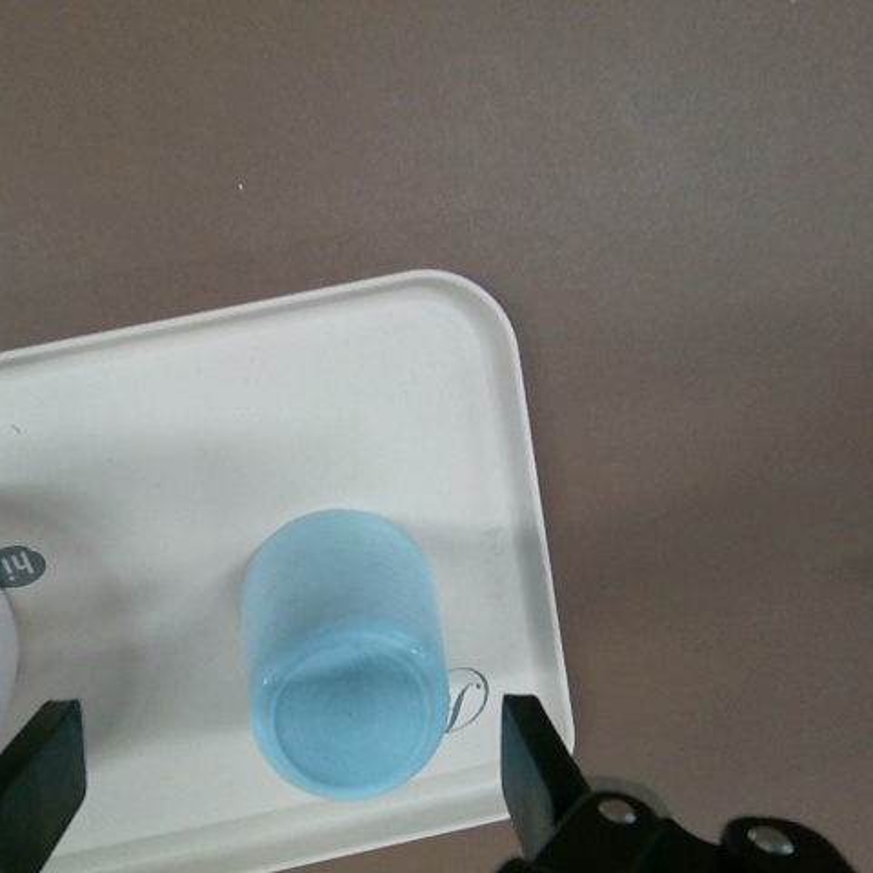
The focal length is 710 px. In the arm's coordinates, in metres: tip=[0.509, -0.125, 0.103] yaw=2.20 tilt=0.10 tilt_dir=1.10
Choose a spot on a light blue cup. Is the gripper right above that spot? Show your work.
Light blue cup: at (341, 622)
Where the gripper would land: (297, 671)
Error right in the picture ≈ 0.012 m
Error up in the picture ≈ 0.010 m
Picture right, in the arm's axes = (cos(yaw), sin(yaw)) = (cos(2.20), sin(2.20)) = (-0.589, 0.808)
Picture up, in the arm's axes = (-sin(yaw), cos(yaw)) = (-0.808, -0.589)
Move = error right * picture right + error up * picture up = 0.012 * (-0.589, 0.808) + 0.010 * (-0.808, -0.589) = (-0.015, 0.004) m
New position = tip + move = (0.509, -0.125) + (-0.015, 0.004) = (0.494, -0.121) m
Length of the move = sqrt((-0.015)^2 + 0.004^2) = 0.016 m
Lined up (within 0.02 m)? 0.016 < 0.02, so yes
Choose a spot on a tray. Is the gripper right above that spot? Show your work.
Tray: at (119, 468)
Where the gripper would land: (297, 671)
Error right in the picture ≈ -0.066 m
Error up in the picture ≈ 0.037 m
Picture right, in the arm's axes = (cos(yaw), sin(yaw)) = (cos(2.20), sin(2.20)) = (-0.589, 0.808)
Picture up, in the arm's axes = (-sin(yaw), cos(yaw)) = (-0.808, -0.589)
Move = error right * picture right + error up * picture up = -0.066 * (-0.589, 0.808) + 0.037 * (-0.808, -0.589) = (0.009, -0.075) m
New position = tip + move = (0.509, -0.125) + (0.009, -0.075) = (0.518, -0.200) m
Length of the move = sqrt(0.009^2 + (-0.075)^2) = 0.076 m
Lined up (within 0.02 m)? 0.076 >= 0.02, so no
